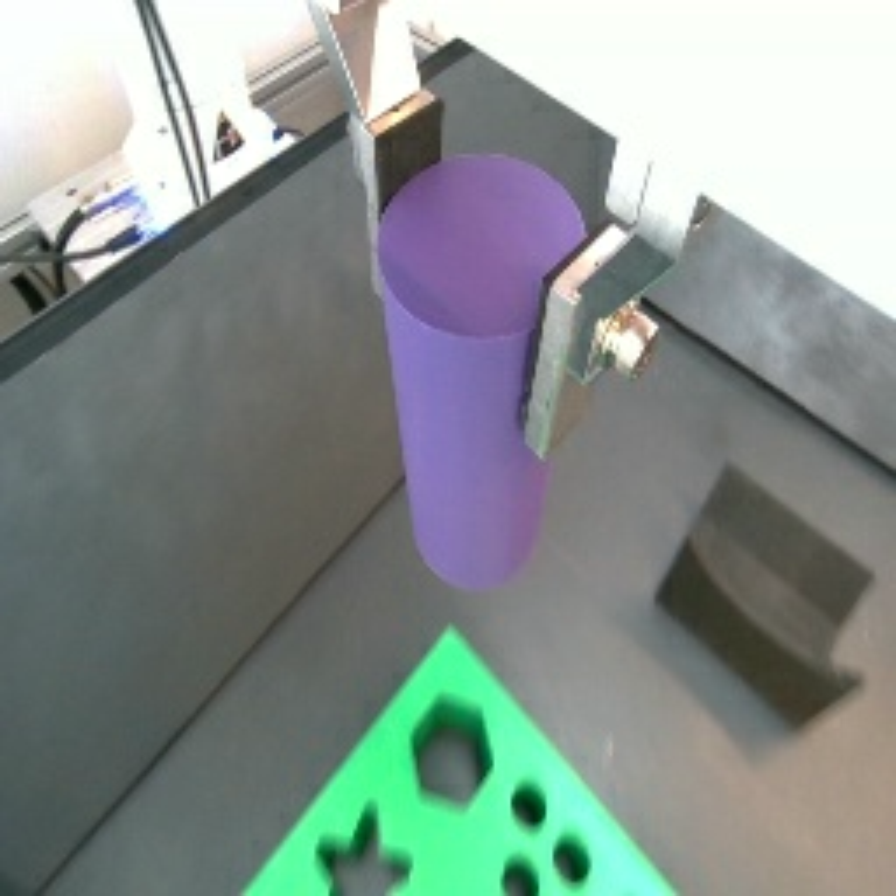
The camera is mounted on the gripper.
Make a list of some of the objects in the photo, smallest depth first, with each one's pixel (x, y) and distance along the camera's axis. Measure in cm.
- green board with holes: [523, 820]; 35.8 cm
- dark gray curved block: [764, 589]; 43.5 cm

